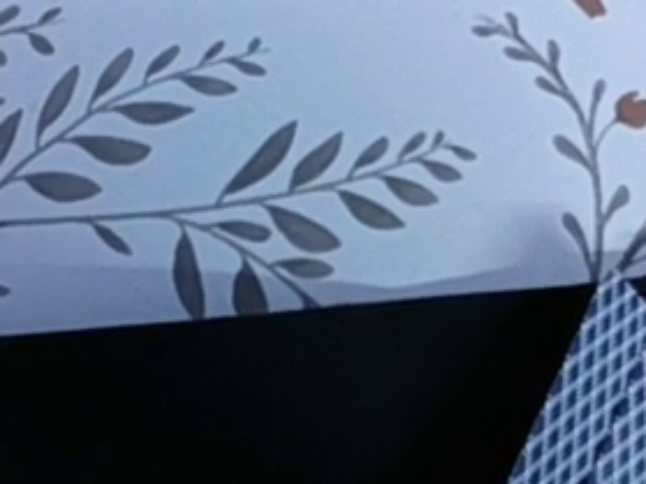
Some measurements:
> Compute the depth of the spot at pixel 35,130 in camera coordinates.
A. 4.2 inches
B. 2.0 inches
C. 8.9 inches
A. 4.2 inches
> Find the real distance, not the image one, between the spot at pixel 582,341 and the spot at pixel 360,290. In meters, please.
0.033 meters
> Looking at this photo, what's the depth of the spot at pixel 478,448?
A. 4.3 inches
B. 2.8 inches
A. 4.3 inches
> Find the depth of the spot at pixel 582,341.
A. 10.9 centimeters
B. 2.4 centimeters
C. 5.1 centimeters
A. 10.9 centimeters
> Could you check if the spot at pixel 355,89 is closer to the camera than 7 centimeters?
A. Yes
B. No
B. No
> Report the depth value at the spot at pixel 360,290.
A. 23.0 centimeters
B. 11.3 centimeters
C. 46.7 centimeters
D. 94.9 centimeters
B. 11.3 centimeters
